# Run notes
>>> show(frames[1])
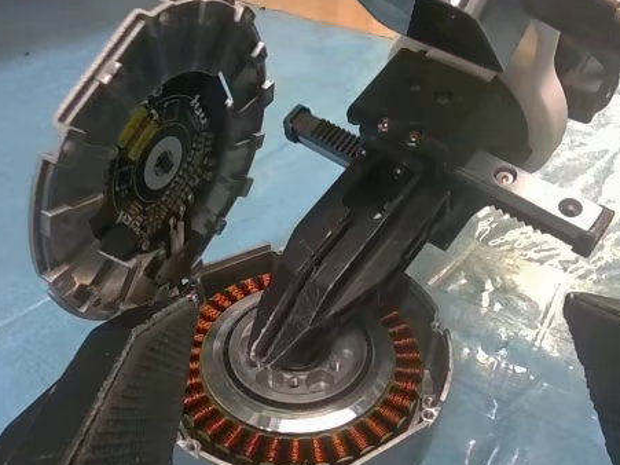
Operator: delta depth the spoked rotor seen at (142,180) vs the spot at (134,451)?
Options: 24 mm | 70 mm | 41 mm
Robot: 70 mm
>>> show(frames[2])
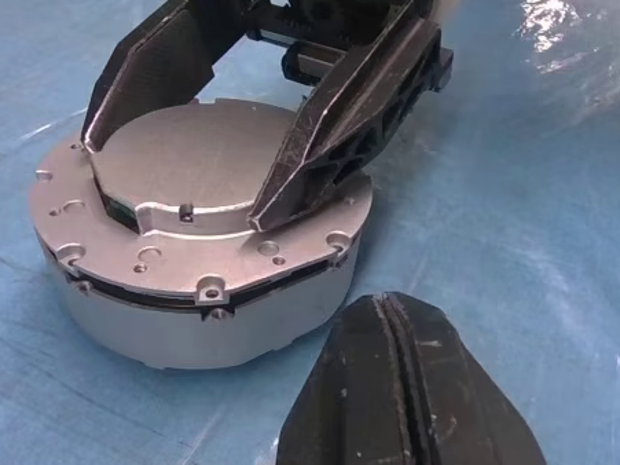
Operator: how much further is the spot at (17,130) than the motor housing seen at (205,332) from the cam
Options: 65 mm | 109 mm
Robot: 109 mm
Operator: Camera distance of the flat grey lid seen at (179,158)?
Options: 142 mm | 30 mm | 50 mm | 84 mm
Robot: 142 mm
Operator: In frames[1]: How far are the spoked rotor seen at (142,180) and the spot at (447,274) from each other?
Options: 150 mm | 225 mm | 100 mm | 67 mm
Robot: 150 mm
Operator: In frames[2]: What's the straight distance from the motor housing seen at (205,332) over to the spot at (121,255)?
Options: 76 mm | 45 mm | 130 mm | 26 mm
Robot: 26 mm
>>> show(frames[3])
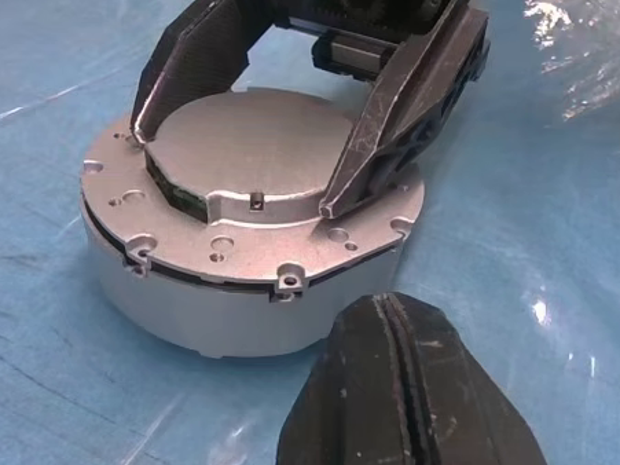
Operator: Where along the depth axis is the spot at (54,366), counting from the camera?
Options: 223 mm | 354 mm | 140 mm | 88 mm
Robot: 140 mm
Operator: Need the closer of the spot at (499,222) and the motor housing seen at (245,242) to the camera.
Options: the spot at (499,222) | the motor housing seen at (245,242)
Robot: the motor housing seen at (245,242)
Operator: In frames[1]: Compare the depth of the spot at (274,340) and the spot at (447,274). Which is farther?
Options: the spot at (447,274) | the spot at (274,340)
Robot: the spot at (447,274)
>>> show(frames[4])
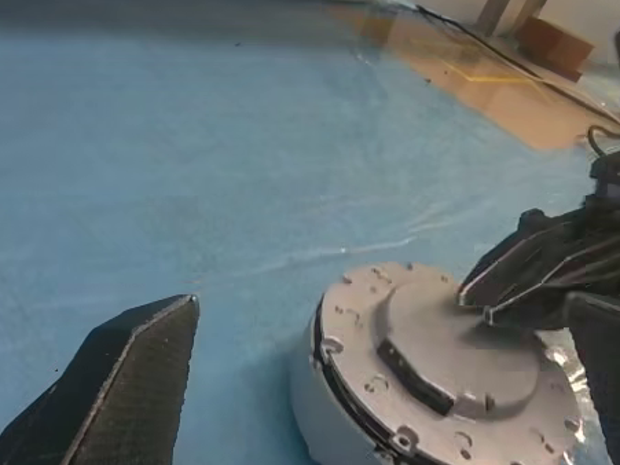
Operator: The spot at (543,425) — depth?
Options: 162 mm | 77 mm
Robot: 162 mm
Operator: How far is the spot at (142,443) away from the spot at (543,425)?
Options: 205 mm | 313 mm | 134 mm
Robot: 134 mm
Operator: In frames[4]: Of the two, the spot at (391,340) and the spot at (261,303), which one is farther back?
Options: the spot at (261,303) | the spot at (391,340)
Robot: the spot at (261,303)
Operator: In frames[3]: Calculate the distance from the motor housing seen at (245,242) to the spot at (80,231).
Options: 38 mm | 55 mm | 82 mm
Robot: 82 mm
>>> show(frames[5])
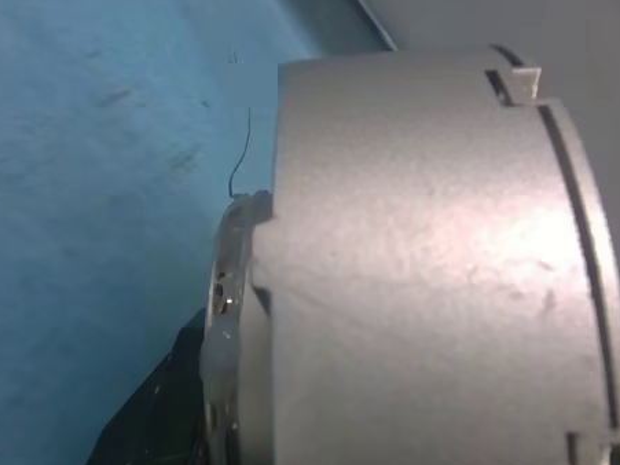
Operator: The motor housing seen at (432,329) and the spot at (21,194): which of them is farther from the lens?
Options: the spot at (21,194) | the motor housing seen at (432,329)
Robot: the spot at (21,194)
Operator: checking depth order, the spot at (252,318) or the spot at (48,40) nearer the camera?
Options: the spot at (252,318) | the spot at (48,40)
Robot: the spot at (252,318)
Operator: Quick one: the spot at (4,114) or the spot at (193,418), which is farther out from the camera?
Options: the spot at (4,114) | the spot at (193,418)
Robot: the spot at (4,114)
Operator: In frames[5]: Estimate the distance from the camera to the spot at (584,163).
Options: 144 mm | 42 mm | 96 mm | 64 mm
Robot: 64 mm
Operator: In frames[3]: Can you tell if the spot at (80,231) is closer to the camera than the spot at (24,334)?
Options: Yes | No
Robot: No
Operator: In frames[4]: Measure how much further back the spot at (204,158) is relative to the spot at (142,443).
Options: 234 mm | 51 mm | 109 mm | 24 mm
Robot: 234 mm
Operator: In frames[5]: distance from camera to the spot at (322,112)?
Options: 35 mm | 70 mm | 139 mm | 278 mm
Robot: 70 mm
